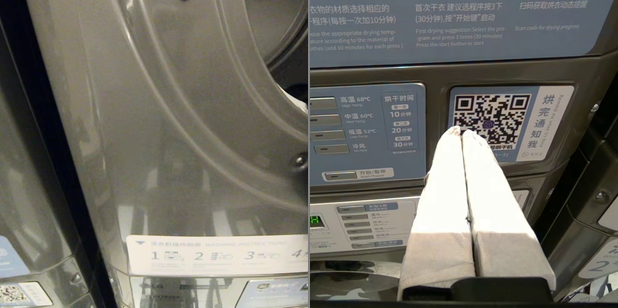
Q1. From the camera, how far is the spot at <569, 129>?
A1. About 266 mm.

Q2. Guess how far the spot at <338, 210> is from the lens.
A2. About 278 mm.

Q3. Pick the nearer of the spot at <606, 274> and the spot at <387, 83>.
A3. The spot at <387, 83>.

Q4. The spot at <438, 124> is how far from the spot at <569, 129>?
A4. About 123 mm.

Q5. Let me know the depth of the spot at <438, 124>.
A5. About 225 mm.

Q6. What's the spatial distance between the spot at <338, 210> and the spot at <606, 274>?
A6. About 477 mm.

